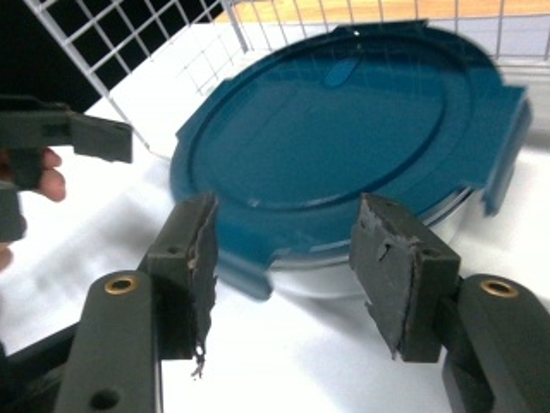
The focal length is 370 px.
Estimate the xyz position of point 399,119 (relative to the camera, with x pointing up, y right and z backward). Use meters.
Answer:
(0.039, 0.055, -0.170)

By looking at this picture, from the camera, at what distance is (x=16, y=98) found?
218mm

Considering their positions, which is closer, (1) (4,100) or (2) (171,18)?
(1) (4,100)

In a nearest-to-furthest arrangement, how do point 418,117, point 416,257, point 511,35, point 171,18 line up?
point 416,257 < point 418,117 < point 511,35 < point 171,18

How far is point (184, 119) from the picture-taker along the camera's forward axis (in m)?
0.353

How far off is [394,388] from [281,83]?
164 millimetres

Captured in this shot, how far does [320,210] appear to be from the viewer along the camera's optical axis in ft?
0.501

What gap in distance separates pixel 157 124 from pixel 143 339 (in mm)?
372

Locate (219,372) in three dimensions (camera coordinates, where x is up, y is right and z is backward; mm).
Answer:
(-88, -30, -196)

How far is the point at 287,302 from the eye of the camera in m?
0.209

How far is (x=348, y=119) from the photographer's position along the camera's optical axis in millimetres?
181

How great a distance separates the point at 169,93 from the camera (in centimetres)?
43.1

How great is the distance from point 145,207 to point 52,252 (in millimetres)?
95

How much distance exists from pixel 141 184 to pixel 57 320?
0.131 meters

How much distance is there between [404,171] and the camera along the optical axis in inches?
5.84

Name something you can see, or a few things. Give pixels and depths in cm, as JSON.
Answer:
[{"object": "dark teal clip lid", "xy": [353, 140], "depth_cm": 17.3}]

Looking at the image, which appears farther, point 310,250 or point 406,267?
point 310,250

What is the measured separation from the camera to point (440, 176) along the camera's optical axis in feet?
0.444
